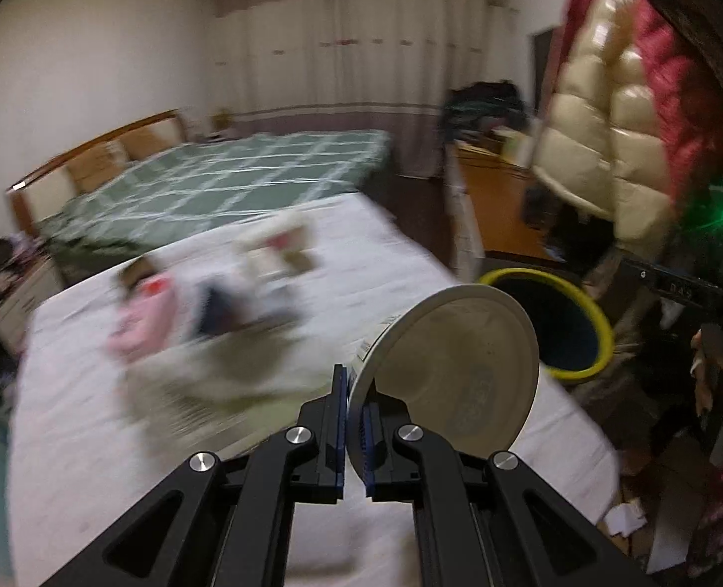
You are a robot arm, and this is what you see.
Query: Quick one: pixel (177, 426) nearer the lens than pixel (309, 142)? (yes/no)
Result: Yes.
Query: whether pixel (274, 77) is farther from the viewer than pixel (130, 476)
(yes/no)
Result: Yes.
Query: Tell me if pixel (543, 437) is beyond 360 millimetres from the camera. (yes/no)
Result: No.
